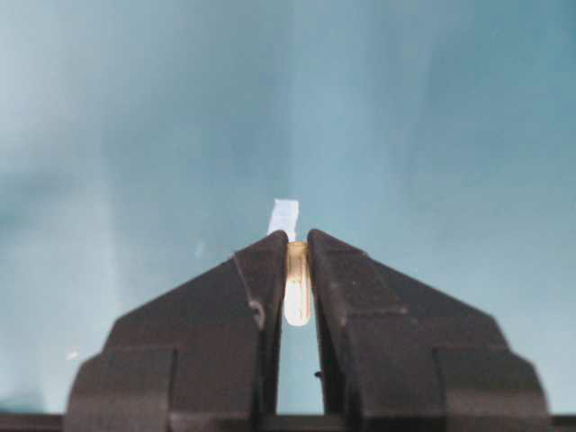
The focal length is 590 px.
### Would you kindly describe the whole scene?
Two dark gripper fingers reach in from the bottom of the view over a smooth blue-green surface. A small pale piece with a yellowish end is at the fingertips, and another small whitish piece is just beyond them. The rest of the surface looks mostly bare, with soft patches of light and shade.

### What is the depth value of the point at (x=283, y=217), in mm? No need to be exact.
220 mm

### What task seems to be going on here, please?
Possibly gripping or placing a small pale object

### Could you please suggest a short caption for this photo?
Dark gripper fingers above a blue-green surface

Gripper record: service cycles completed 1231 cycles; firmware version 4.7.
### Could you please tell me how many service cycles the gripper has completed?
The gripper has completed 1231 cycles.

